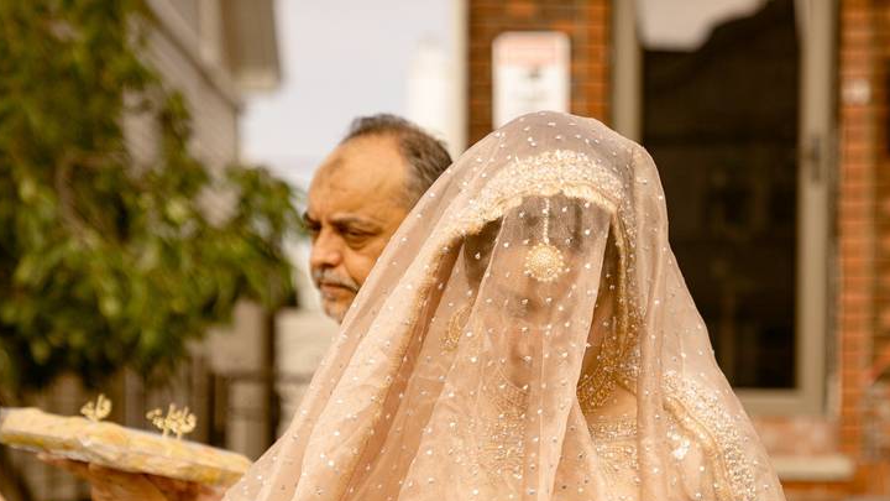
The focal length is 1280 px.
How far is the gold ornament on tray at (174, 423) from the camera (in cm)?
228.7
